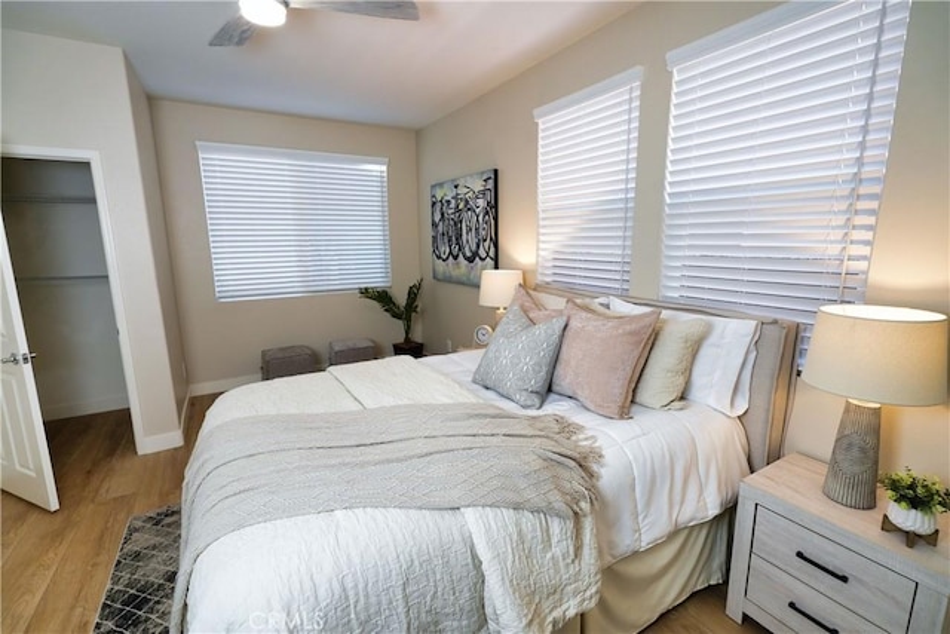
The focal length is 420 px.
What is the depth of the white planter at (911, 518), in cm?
115.5
